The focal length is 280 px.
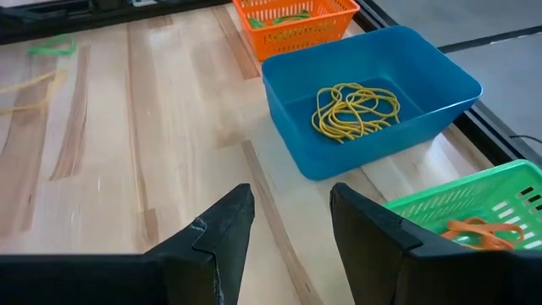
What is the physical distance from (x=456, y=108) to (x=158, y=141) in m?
0.30

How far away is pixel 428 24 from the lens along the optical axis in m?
1.97

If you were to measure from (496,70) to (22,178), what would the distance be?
220.8cm

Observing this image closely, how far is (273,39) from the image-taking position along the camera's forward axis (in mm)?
352

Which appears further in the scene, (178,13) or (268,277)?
(178,13)

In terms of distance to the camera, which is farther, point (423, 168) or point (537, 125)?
point (537, 125)

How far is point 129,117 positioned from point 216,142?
0.11m

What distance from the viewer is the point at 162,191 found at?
0.880ft

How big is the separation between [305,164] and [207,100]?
6.16 inches

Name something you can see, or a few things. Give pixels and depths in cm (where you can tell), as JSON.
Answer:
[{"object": "blue basket", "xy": [373, 93], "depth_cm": 33.2}, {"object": "green band", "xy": [51, 47]}]

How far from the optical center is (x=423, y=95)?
1.035ft

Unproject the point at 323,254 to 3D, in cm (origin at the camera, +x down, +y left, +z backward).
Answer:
(8.9, -4.6, -23.3)

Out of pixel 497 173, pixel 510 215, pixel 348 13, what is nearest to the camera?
pixel 497 173

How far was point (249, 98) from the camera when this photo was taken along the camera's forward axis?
34.1cm

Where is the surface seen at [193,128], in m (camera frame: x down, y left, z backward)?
(-0.024, 0.086, -0.315)

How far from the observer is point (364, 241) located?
7.7 centimetres

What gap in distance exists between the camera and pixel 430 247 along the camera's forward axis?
0.198 ft

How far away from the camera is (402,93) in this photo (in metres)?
0.34
